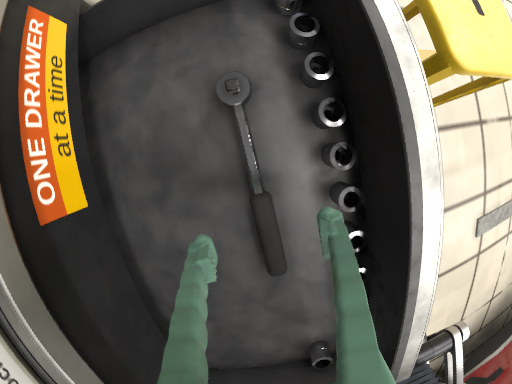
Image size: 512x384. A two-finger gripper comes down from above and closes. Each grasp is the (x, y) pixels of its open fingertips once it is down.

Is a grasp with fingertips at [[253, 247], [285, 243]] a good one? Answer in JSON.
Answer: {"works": false, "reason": "off_balance"}

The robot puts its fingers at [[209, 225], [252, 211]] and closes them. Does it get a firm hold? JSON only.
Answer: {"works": false, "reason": "finger_hits_object"}

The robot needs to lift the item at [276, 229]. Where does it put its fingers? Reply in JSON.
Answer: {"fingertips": [[240, 181], [271, 173]]}

